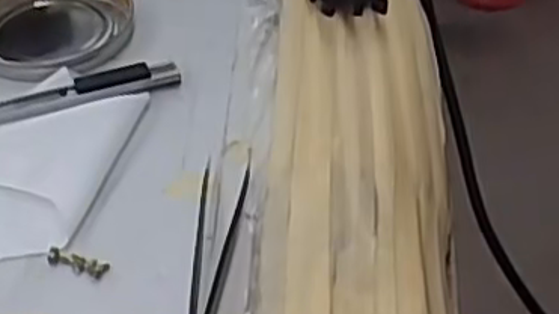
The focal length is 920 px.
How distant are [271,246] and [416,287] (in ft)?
0.17

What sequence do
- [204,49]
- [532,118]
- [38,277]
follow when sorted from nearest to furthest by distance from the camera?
[38,277] → [204,49] → [532,118]

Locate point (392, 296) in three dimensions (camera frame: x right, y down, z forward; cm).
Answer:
(3.7, 4.6, 30.5)

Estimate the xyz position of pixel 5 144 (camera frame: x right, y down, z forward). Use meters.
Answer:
(-0.108, -0.005, 0.355)

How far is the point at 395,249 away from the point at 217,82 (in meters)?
0.12

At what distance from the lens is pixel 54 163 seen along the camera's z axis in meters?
0.35

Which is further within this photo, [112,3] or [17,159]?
[112,3]

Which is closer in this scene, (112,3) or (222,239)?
(222,239)

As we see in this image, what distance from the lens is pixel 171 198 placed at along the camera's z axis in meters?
0.34

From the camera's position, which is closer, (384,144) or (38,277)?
(38,277)

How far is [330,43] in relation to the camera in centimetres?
40.3

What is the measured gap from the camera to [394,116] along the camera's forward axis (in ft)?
1.22

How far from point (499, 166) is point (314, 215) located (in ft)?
4.36

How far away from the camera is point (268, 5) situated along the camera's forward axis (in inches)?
17.24

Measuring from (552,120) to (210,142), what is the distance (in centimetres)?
143.7

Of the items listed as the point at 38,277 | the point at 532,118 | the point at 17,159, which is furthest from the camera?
the point at 532,118

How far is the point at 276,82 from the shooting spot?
1.287ft

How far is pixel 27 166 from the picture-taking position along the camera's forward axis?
346 mm

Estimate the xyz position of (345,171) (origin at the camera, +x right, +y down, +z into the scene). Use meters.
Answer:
(0.024, 0.005, 0.343)

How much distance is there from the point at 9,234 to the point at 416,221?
0.15 meters

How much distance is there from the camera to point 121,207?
1.089ft

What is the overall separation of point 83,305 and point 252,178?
0.08 m

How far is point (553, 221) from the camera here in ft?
5.13
